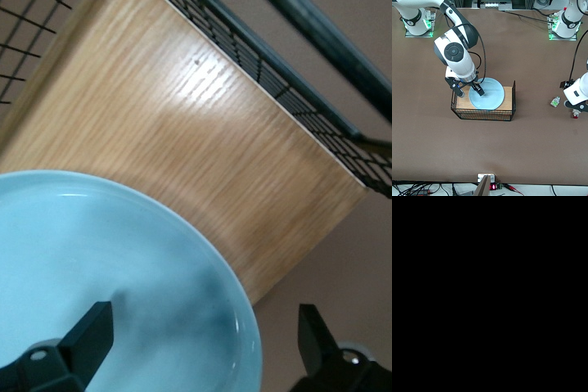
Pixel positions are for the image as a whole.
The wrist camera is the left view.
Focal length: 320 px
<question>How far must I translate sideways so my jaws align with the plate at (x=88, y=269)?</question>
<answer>59 millimetres left</answer>
